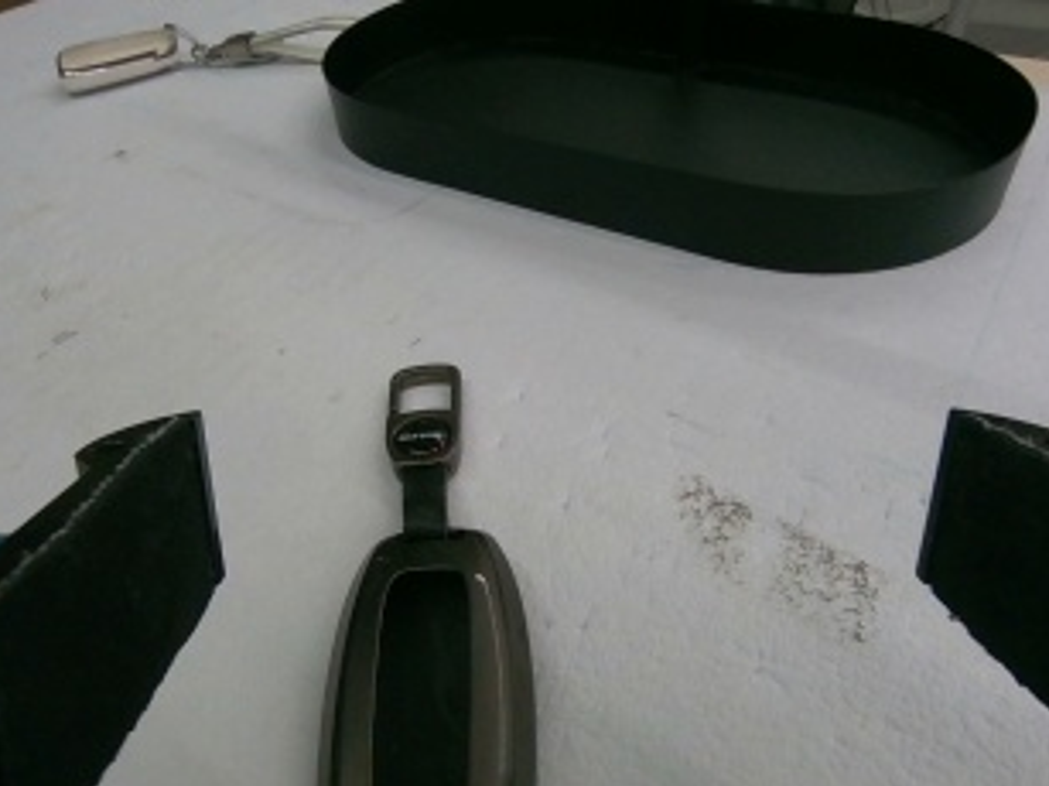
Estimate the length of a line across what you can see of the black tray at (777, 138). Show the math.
Real size ≈ 28.6 cm
Edge pixels: (330, 82), (1011, 167)
Apparent size = √((1011 - 330)² + (167 - 82)²) = 686 px
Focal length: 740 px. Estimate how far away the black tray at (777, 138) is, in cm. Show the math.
Depth = focal length × real size / apparent size = 740 × 28.6 / 686 = 30.9 cm
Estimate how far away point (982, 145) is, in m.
0.29
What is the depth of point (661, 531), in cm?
18.1
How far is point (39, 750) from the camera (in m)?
0.06
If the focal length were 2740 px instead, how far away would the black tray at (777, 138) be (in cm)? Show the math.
Depth = focal length × real size / apparent size = 2740 × 28.6 / 686 = 114.2 cm
